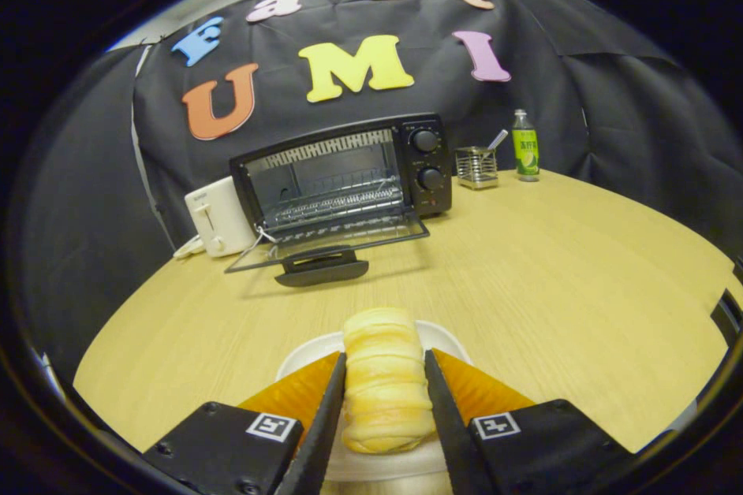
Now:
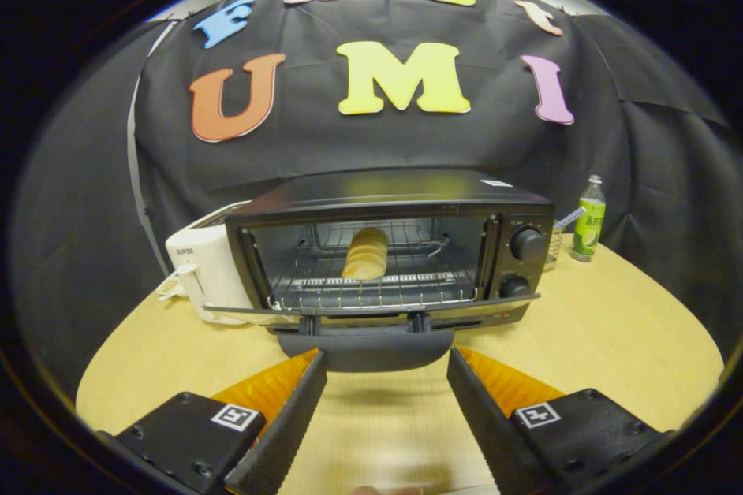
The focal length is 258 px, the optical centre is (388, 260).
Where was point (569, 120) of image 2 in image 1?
[506, 77]
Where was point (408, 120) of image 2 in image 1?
[365, 98]
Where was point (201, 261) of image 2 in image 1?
[212, 202]
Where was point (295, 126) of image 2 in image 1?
[275, 117]
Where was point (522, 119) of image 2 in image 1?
[460, 82]
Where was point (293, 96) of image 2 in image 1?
[269, 95]
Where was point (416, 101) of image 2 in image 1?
[368, 83]
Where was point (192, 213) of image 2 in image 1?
hidden
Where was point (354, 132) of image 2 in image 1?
[323, 114]
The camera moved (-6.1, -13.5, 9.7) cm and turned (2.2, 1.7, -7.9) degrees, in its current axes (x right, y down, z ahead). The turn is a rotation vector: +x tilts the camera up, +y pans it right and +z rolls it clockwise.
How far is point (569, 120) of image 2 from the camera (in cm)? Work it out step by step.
Same point in image 1: (506, 77)
Lens distortion: too large to triangulate
Estimated depth ≈ 50.5 cm
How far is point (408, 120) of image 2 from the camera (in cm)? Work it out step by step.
Same point in image 1: (365, 98)
Lens distortion: too large to triangulate
Estimated depth ≈ 52.2 cm
